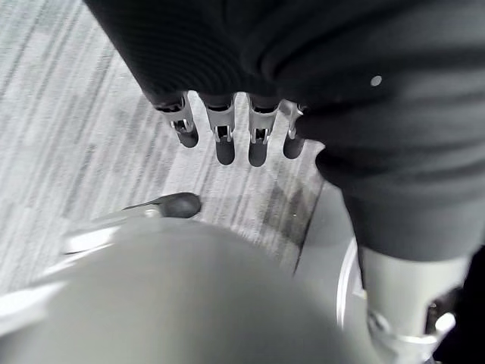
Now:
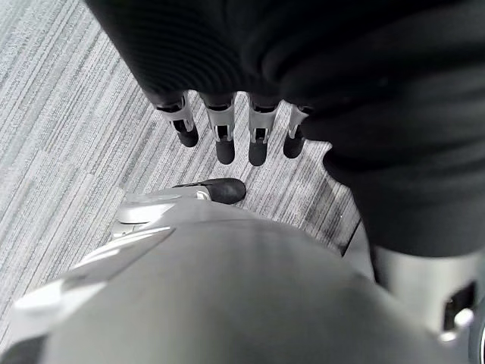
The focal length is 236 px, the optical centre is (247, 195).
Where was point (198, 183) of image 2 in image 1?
[150, 203]
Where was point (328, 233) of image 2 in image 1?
[285, 232]
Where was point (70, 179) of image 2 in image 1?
[5, 216]
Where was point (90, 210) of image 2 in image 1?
[32, 246]
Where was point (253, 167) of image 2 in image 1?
[205, 179]
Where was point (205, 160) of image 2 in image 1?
[155, 177]
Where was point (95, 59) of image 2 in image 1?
[17, 85]
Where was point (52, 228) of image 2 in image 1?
out of view
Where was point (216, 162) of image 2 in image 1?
[167, 178]
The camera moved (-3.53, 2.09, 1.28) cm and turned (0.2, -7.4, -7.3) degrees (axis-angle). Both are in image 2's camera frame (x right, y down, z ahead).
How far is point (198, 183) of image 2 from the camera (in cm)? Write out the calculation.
Same point in image 1: (150, 203)
Lens distortion: small
With the camera's turn undone = (150, 203) rotated by (-0.2, 7.4, 7.3) degrees = (184, 193)
Parallax in x = 184 - 198 = -14 px
Pixels from centre = 184 - 247 = -63 px
Depth = (focal length × move right - pixels from centre × move ahead) / parallax = (236 × (-3.53) - (-63) × 1.28) / (-14) = (-833.08 - (-80.64)) / (-14) = -752.44 / (-14) = 53.7 cm
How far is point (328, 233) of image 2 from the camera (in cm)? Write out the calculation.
Same point in image 1: (285, 232)
Lens distortion: small
With the camera's turn undone = (285, 232) rotated by (-0.2, 7.4, 7.3) degrees = (312, 241)
Parallax in x = 312 - 328 = -16 px
Pixels from centre = 312 - 247 = 65 px
Depth = (focal length × move right - pixels from centre × move ahead) / parallax = (236 × (-3.53) - 65 × 1.28) / (-16) = (-833.08 - 83.2) / (-16) = -916.28 / (-16) = 57.3 cm
